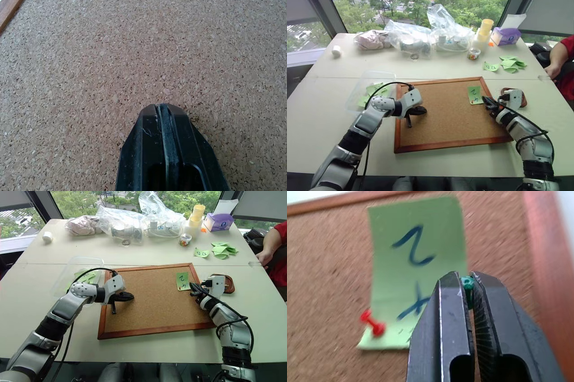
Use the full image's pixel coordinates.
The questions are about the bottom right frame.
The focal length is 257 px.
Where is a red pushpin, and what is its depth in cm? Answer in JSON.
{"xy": [373, 324], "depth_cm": 11.7}
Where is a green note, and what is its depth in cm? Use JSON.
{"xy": [415, 271], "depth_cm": 13.1}
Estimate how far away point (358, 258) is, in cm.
16.4
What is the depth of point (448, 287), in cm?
8.1
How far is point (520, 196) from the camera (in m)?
0.158
